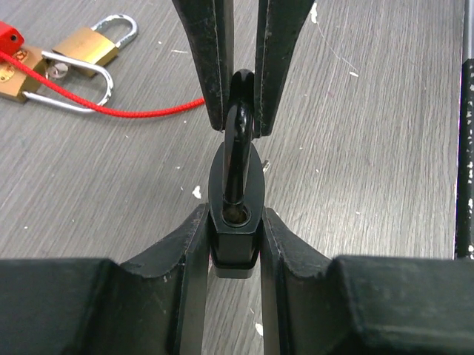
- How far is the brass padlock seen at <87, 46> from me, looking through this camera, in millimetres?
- 270 millimetres
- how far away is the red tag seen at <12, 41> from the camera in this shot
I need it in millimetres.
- 264 millimetres
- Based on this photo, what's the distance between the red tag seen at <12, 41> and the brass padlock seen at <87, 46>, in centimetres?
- 6.6 centimetres
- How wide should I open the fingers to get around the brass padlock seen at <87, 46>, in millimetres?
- 41 millimetres
